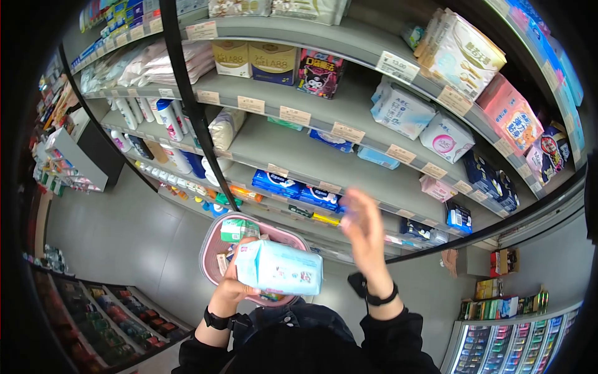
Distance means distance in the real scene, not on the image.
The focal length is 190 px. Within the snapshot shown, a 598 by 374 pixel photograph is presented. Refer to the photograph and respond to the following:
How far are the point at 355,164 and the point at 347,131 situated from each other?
0.799ft

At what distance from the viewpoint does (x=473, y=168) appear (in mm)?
318

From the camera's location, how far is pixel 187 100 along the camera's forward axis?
29.2cm

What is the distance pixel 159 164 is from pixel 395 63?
3.303 feet

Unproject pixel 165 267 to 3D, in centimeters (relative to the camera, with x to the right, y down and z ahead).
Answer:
(-115.5, 57.2, 113.3)

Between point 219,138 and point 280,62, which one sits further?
point 219,138

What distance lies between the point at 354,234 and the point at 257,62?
35.1 cm

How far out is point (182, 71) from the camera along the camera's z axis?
0.234 metres

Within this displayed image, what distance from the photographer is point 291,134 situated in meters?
0.552

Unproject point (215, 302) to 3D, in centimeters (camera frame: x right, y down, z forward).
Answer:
(-18.0, 20.4, 29.2)

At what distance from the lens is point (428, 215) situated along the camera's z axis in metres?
0.512

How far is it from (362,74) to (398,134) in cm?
20.1

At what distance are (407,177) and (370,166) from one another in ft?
0.444

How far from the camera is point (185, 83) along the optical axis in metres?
0.258

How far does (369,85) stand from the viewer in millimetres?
401

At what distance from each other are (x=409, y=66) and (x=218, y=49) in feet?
1.172

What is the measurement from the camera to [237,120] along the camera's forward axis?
1.553ft

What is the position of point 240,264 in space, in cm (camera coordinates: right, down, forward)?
(-11.1, 11.1, 28.1)

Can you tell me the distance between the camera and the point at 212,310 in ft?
0.965

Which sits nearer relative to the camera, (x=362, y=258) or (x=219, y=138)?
(x=362, y=258)
